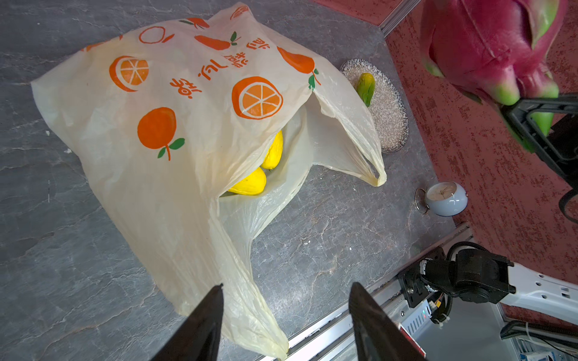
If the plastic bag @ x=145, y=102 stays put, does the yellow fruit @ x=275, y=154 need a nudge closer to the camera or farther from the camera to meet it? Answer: closer
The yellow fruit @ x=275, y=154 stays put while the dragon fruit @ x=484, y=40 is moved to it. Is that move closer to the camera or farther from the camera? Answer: farther
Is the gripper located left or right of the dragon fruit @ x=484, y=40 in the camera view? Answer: left
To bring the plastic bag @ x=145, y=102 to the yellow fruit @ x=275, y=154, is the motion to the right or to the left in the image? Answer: right
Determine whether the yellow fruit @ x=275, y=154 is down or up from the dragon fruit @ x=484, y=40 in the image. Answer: down
